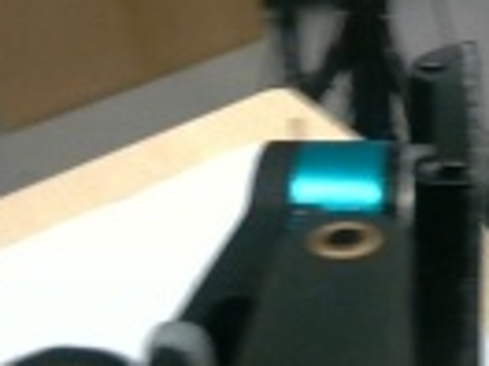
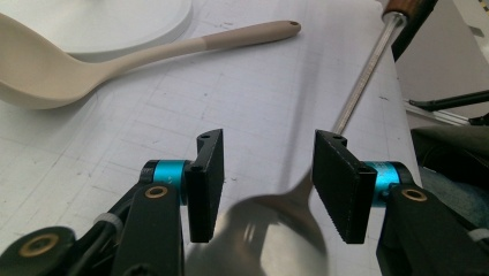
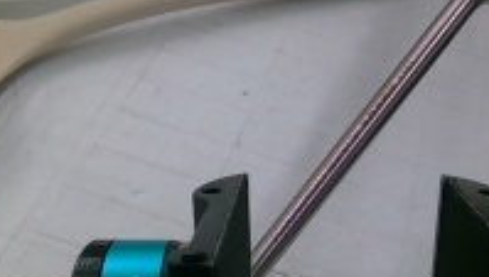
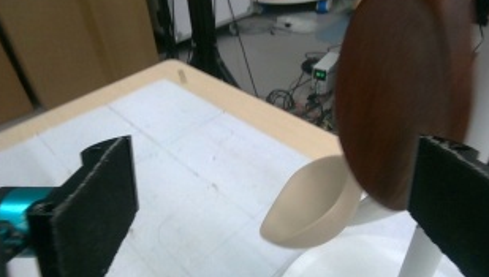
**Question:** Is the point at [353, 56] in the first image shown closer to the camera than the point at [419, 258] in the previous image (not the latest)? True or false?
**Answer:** False

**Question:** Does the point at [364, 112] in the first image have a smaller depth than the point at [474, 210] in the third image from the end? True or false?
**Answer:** False

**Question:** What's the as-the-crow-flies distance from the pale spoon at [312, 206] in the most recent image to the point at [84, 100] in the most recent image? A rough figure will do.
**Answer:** About 59 centimeters

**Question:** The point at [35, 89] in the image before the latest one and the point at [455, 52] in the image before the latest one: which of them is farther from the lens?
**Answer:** The point at [455, 52] in the image before the latest one

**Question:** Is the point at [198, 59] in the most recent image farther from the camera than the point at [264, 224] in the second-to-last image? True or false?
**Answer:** True

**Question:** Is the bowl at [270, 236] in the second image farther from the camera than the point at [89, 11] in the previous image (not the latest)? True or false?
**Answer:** False

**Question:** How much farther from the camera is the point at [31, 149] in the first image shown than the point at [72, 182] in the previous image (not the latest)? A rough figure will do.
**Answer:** 187 centimeters

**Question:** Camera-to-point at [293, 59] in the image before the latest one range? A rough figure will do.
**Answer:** About 24 centimeters

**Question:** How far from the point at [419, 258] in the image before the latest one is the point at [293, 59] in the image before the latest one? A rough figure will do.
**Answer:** About 11 centimeters

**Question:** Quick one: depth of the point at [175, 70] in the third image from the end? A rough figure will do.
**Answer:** About 24 centimeters

